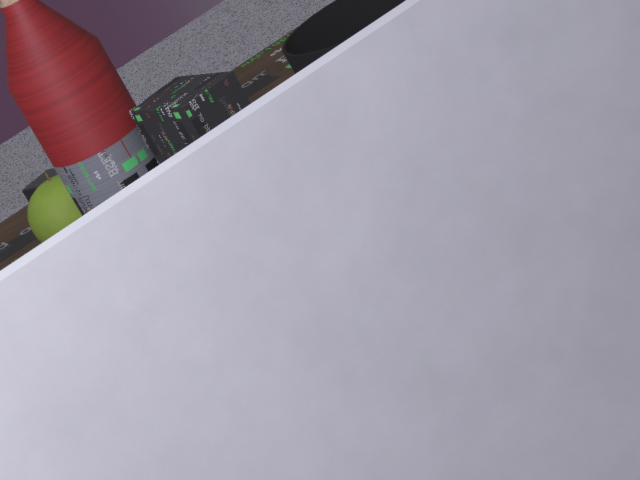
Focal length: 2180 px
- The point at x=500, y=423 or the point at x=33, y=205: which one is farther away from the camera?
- the point at x=33, y=205
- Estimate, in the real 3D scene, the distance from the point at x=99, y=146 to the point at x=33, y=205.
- 1.1 feet
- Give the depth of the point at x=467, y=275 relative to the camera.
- 5.0 feet
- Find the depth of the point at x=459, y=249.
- 5.0 feet
